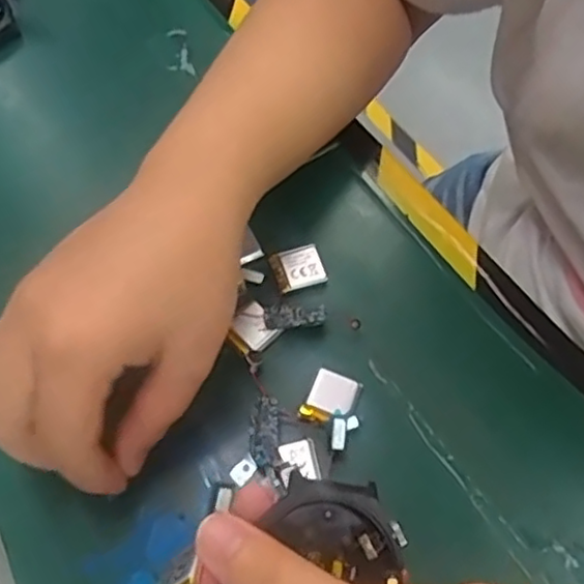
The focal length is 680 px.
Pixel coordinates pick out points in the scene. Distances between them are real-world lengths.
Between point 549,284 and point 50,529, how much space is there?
11.37 inches

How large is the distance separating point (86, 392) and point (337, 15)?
0.681 feet

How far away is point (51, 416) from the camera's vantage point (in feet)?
0.769

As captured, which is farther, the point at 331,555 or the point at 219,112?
the point at 219,112

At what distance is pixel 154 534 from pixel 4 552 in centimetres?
5.8

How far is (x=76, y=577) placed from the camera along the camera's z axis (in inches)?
10.58

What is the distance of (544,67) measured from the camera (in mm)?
295

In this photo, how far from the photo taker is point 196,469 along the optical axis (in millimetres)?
288

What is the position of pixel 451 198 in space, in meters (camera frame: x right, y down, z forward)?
(0.118, -0.069, 0.501)

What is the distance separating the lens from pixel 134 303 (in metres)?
0.237

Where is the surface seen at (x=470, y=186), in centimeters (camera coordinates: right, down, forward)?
(13.3, -7.8, 50.5)

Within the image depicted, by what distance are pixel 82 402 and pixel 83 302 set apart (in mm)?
33

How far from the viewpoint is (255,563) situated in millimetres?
192

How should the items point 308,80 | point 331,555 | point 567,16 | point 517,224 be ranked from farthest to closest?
1. point 517,224
2. point 308,80
3. point 567,16
4. point 331,555

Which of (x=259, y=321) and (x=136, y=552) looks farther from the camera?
(x=259, y=321)

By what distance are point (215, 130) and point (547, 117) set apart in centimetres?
15.2

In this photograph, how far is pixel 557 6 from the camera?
0.892 feet

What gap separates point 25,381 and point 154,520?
0.081 metres

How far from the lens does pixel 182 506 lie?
0.918 ft

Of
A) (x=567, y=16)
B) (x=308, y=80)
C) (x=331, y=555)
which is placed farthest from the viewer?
(x=308, y=80)

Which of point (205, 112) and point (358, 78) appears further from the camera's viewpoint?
point (358, 78)

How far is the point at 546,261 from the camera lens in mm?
396

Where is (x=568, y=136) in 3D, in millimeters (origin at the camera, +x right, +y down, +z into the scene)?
(123, -69, 299)
